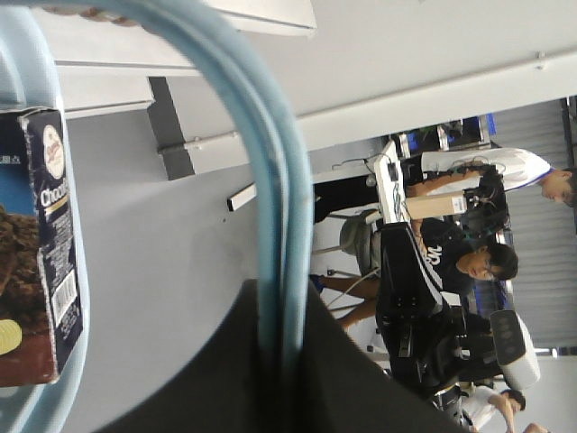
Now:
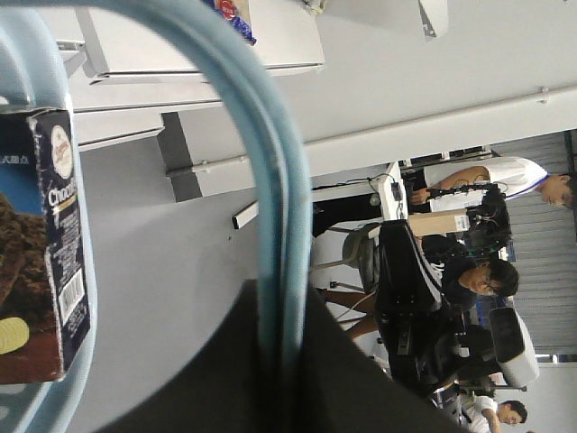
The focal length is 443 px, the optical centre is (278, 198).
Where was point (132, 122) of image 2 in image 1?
[120, 92]
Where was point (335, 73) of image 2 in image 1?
[328, 43]
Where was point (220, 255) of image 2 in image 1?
[214, 237]
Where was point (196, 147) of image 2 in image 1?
[187, 123]
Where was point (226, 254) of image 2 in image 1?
[221, 237]
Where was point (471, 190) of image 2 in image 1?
[468, 172]
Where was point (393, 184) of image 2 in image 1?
[389, 164]
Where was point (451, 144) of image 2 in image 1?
[447, 114]
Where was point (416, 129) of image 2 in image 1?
[411, 99]
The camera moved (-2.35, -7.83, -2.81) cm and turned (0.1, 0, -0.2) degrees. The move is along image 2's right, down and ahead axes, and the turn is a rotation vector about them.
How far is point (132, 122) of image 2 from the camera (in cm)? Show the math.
Same point in image 1: (120, 92)
Lens distortion: small
Corrected for the turn = (120, 92) rotated by (-0.1, 0, 0.2) degrees = (120, 92)
Shift in y = 92 − 122 = -30 px
Pixels from centre = 92 − 198 = -106 px
Depth = (focal length × move down − pixels from centre × move ahead) ÷ shift = (443 × (-7.83) − (-106) × (-2.81)) ÷ (-30) = (-3468.69 − 297.86) ÷ (-30) = -3766.55 ÷ (-30) = 125.6 cm
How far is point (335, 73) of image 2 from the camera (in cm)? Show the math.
Same point in image 1: (328, 43)
Lens distortion: small
Corrected for the turn = (328, 43) rotated by (-0.1, 0, 0.2) degrees = (329, 44)
Shift in y = 44 − 73 = -29 px
Pixels from centre = 44 − 198 = -154 px
Depth = (focal length × move down − pixels from centre × move ahead) ÷ shift = (443 × (-7.83) − (-154) × (-2.81)) ÷ (-29) = (-3468.69 − 432.74) ÷ (-29) = -3901.43 ÷ (-29) = 134.5 cm
